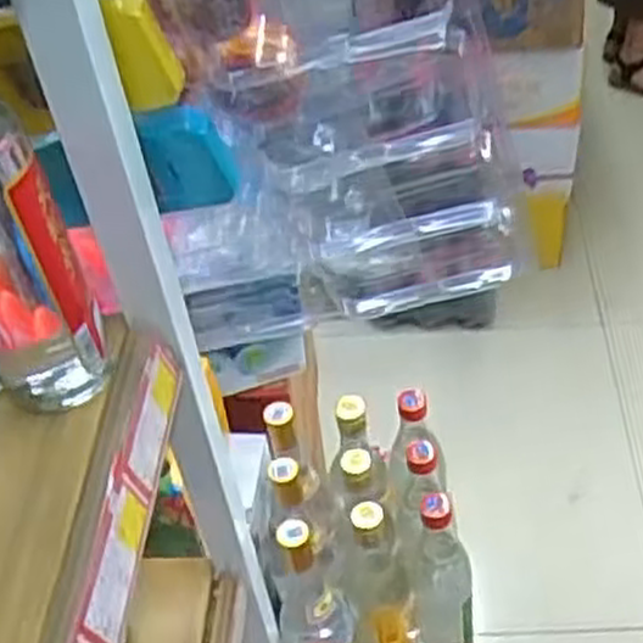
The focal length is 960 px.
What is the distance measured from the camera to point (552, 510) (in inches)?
77.02

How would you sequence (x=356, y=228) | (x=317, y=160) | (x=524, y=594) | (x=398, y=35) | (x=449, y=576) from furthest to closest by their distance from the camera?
(x=524, y=594) > (x=449, y=576) > (x=356, y=228) > (x=317, y=160) > (x=398, y=35)

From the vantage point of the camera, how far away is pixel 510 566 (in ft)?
6.232

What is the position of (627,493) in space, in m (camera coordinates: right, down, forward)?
(0.664, 0.373, 2.012)

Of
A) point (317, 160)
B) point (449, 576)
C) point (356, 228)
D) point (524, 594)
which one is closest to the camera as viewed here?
point (317, 160)

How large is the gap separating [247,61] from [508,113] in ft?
4.857

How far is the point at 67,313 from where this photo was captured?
0.521 m

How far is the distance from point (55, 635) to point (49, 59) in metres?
0.276

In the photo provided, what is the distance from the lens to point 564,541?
1.954 metres

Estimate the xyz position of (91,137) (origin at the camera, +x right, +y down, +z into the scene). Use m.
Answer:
(-0.116, -0.093, 0.508)

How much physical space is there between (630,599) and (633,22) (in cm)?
158.6

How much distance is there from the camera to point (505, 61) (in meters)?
1.812

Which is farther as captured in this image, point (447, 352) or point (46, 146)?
point (447, 352)

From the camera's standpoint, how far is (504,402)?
197.8 cm

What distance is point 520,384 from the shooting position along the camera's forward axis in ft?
6.555

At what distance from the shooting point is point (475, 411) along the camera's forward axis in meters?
1.948

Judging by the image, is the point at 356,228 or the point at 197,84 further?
the point at 356,228

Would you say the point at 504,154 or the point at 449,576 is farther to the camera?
the point at 504,154

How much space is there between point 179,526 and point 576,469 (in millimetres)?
1275

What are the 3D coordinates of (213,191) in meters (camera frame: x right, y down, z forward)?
(-0.062, -0.075, 0.574)

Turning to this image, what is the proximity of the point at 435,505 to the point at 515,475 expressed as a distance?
1.122m

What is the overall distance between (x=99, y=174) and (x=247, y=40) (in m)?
0.112

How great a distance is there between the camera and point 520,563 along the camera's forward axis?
6.266 feet
